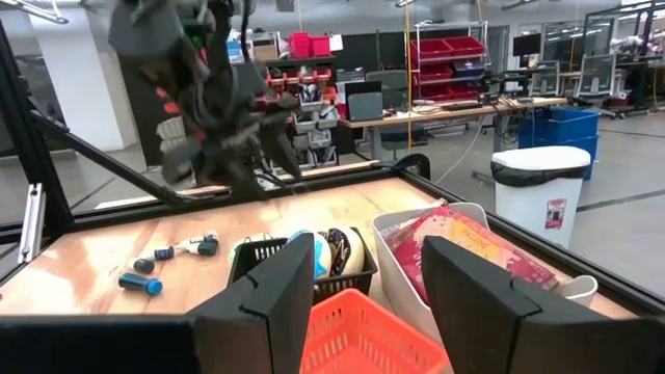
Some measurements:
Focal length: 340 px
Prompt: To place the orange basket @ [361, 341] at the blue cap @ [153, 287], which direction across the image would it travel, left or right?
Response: left

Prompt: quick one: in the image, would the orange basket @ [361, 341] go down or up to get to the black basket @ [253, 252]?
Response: up

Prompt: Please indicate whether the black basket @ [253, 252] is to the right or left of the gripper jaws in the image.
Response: left

